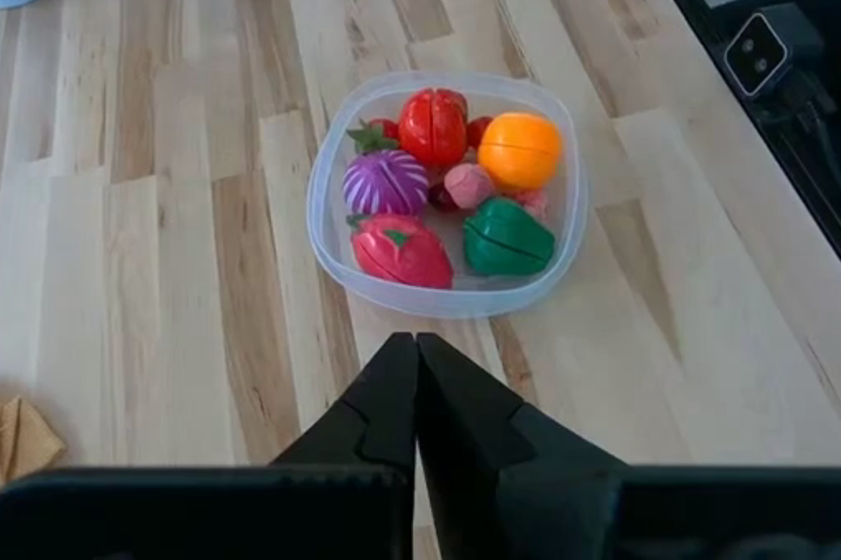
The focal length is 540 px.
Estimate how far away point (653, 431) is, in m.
0.310
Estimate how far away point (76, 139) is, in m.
0.447
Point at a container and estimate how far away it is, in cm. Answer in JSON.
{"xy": [486, 296], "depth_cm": 33.4}
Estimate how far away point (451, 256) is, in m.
0.366
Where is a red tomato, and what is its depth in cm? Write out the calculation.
Pixel: (433, 108)
Opposite edges: (432, 90), (432, 166)
Size in the image = 166 − 90 = 76 px
True size ≈ 5.0 cm
Depth = focal length × true size ÷ size in the image = 540 × 5.0 ÷ 76 = 35.5 cm
